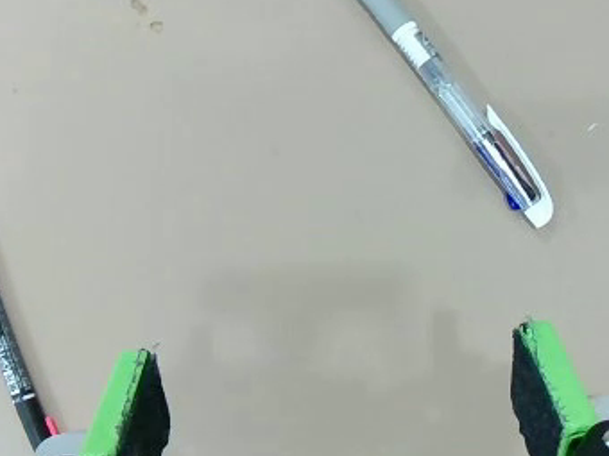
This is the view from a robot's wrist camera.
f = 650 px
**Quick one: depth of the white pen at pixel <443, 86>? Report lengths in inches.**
9.4 inches

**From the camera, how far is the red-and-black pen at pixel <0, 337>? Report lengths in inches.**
10.5 inches

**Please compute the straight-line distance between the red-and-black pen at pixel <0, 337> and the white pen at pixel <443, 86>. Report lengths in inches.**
8.5 inches

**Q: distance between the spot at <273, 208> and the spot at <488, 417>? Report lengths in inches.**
4.6 inches

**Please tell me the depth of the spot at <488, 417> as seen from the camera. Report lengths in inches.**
9.4 inches

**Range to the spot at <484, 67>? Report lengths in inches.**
9.6 inches

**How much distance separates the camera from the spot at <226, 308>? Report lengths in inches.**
10.1 inches

